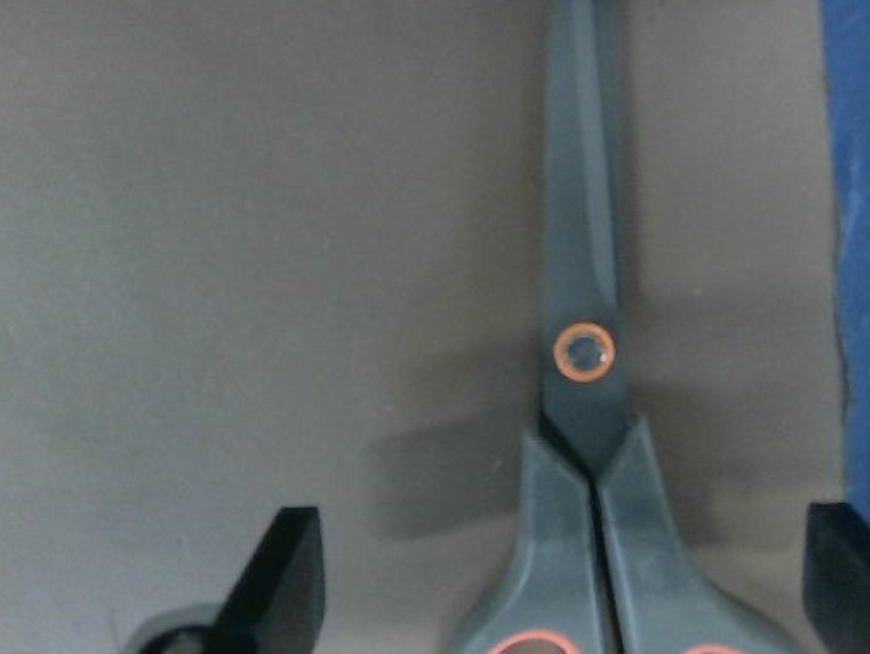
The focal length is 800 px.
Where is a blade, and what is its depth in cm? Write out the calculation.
Position in the image: (585, 412)
Opposite edges: (546, 179), (616, 177)
Size in pixels = √((616 − 546)² + (179 − 177)²) = 70 px
True size ≈ 1.3 cm
Distance from the camera = focal length × true size / size in pixels = 800 × 1.3 / 70 = 14.9 cm
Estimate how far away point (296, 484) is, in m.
0.16
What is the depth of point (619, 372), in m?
0.15
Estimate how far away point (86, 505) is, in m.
0.16
